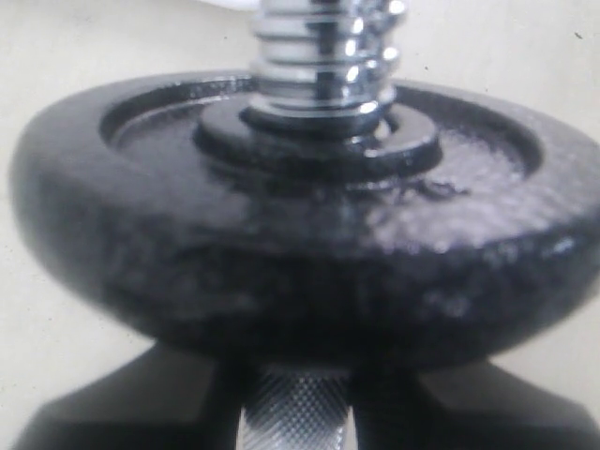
(1) Check: the spot at pixel 567,339 nearer than 10 cm to camera? Answer yes or no.
Solution: No
(2) Can you tell how far the spot at pixel 61,94 is from the camera, in centimetres?
Solution: 25.3
(3) The spot at pixel 529,33 — depth, in centimetres?
Solution: 25.6
(4) Distance from camera to the spot at pixel 38,22: does it exceed 40 cm? Answer yes or no.
Solution: No
(5) Give me the range from the camera to the spot at pixel 493,87. (Unit: centimetres)
Solution: 24.9
(6) Can you tell how far the spot at pixel 44,264 is from the camera, in centimetres?
Solution: 23.0
(7) How far are the spot at pixel 38,22 and the spot at pixel 529,33 from each other, in centimetres?
Solution: 27.2
(8) i need the depth for the spot at pixel 576,43
(Unit: centimetres)
Solution: 25.4
